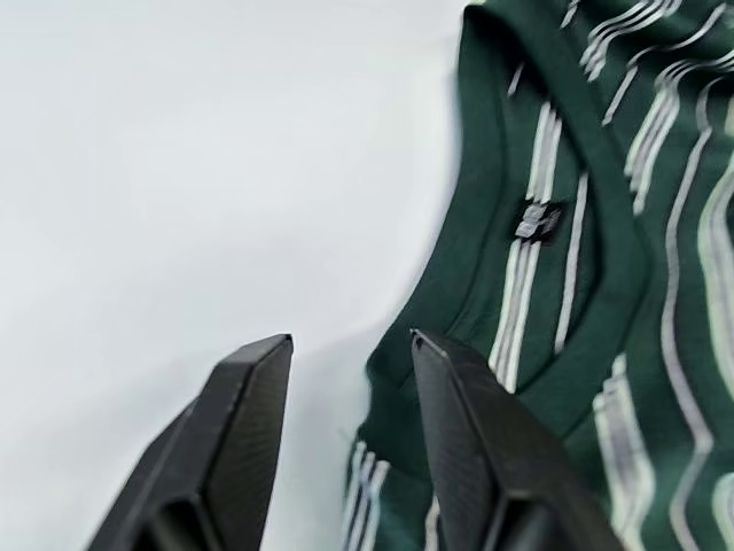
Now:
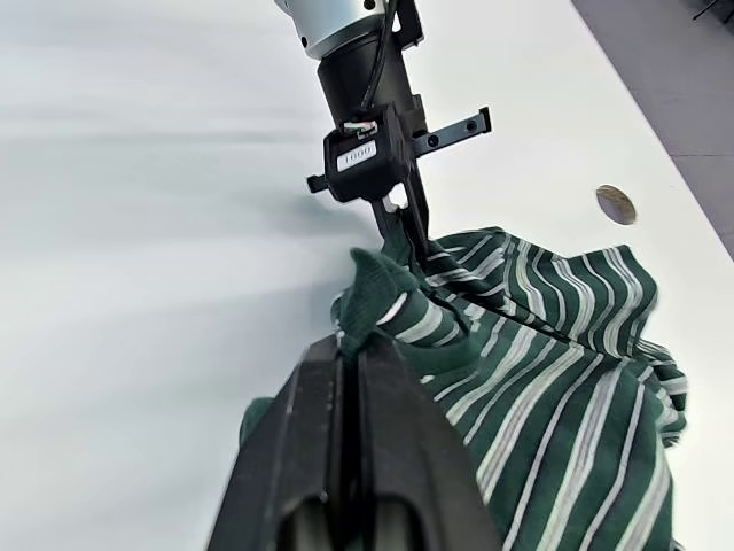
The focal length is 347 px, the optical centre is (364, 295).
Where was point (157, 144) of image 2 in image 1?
out of view
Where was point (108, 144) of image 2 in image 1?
out of view
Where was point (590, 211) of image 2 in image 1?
out of view
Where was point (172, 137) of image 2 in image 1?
out of view
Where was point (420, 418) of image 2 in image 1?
on the gripper
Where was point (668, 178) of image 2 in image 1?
out of view
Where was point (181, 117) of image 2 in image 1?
out of view
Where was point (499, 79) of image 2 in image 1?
out of view
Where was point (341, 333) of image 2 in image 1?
on the gripper
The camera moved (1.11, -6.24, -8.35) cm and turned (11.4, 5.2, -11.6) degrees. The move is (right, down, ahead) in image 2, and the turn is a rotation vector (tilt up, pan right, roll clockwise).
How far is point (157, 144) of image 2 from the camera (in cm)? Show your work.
Match in image 1: out of view, so can't triangulate
Depth by eye ≈ 25.5 cm
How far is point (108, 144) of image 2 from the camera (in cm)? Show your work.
Match in image 1: out of view, so can't triangulate
Depth by eye ≈ 24.7 cm
